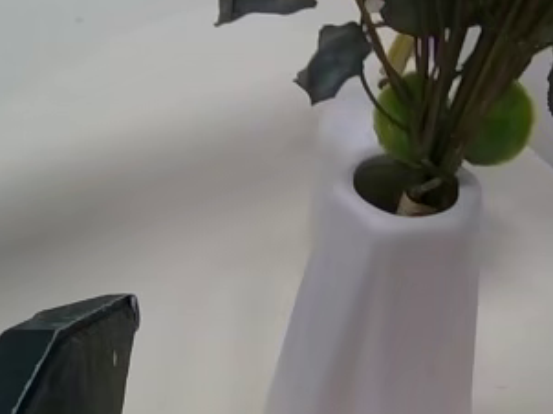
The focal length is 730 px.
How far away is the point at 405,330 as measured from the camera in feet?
0.69

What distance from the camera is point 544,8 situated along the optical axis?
16.7cm

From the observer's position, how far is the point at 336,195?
208mm

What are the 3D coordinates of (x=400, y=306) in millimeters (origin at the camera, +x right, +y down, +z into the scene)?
(36, 29, 204)

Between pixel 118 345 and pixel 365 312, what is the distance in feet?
0.40

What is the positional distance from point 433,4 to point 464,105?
0.091 ft

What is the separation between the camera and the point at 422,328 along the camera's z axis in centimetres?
21.1

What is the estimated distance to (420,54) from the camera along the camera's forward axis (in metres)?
0.18

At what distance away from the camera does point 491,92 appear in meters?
0.18

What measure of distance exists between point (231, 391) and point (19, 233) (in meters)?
0.16

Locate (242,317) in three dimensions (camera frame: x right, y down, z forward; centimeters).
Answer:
(-1.6, 5.5, 35.6)

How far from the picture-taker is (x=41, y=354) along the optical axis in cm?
7.2

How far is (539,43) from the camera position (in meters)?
0.17

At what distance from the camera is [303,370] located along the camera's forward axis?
0.789ft

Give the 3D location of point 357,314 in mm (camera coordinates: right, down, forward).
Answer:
(24, 31, 209)
